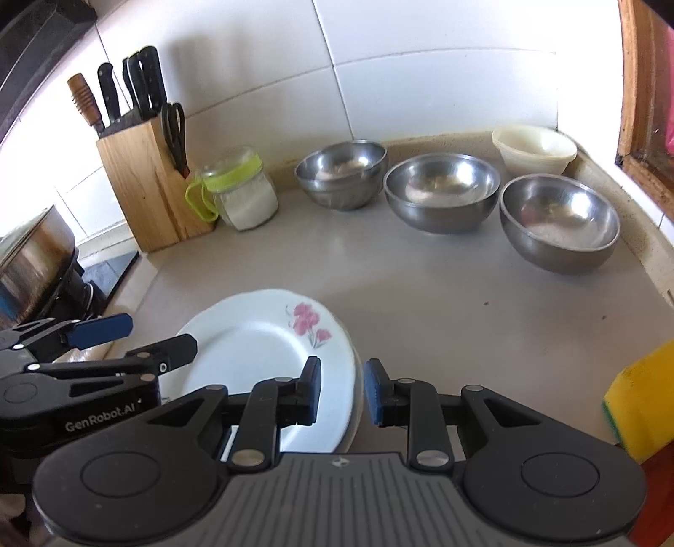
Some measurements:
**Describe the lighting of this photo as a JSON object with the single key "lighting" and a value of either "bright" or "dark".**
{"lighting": "bright"}

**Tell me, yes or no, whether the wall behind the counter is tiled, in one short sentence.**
Yes, the wall is covered in white tiles.

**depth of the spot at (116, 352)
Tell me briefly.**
Roughly 12 in.

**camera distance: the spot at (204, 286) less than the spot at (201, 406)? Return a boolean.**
false

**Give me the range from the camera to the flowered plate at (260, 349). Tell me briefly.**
Close to 9 in.

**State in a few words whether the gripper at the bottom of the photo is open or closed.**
Open, with a gap

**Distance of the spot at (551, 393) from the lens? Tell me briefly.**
Close to 7 in.

